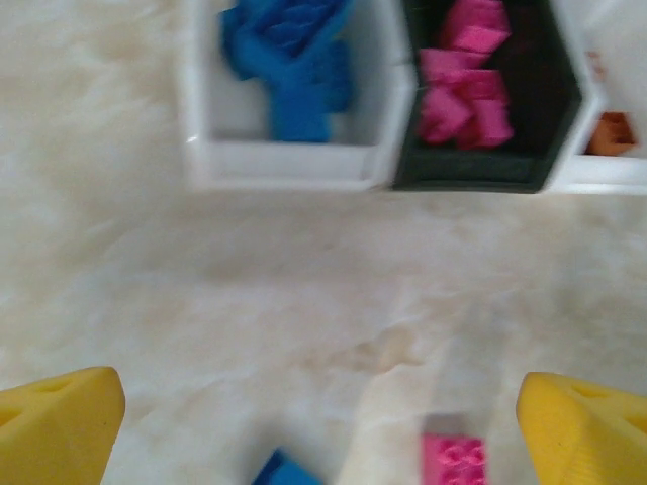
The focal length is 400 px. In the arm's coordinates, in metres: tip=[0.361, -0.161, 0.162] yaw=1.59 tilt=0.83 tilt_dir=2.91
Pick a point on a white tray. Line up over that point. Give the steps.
White tray: at (293, 167)
Spot straight below the gripper: (251, 387)
Error right in the image ≈ 0.012 m
Error up in the image ≈ 0.122 m
Image right, in the arm's axes = (cos(yaw), sin(yaw)) = (cos(1.59), sin(1.59)) = (-0.019, 1.000)
Image up, in the arm's axes = (-sin(yaw), cos(yaw)) = (-1.000, -0.019)
Move = error right * image right + error up * image up = 0.012 * (-0.019, 1.000) + 0.122 * (-1.000, -0.019) = (-0.122, 0.010) m
Target = tip + move = (0.361, -0.161) + (-0.122, 0.010) = (0.239, -0.151) m
Length of the move = sqrt((-0.122)^2 + 0.010^2) = 0.122 m
Lined up already (within 0.02 m)? 0.122 >= 0.02, so no
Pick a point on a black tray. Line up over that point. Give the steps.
Black tray: at (465, 171)
Spot straight below the gripper: (251, 387)
Error right in the image ≈ 0.127 m
Error up in the image ≈ 0.136 m
Image right, in the arm's axes = (cos(yaw), sin(yaw)) = (cos(1.59), sin(1.59)) = (-0.019, 1.000)
Image up, in the arm's axes = (-sin(yaw), cos(yaw)) = (-1.000, -0.019)
Move = error right * image right + error up * image up = 0.127 * (-0.019, 1.000) + 0.136 * (-1.000, -0.019) = (-0.138, 0.124) m
Target = tip + move = (0.361, -0.161) + (-0.138, 0.124) = (0.223, -0.037) m
Length of the move = sqrt((-0.138)^2 + 0.124^2) = 0.186 m
Lined up already (within 0.02 m)? 0.186 >= 0.02, so no
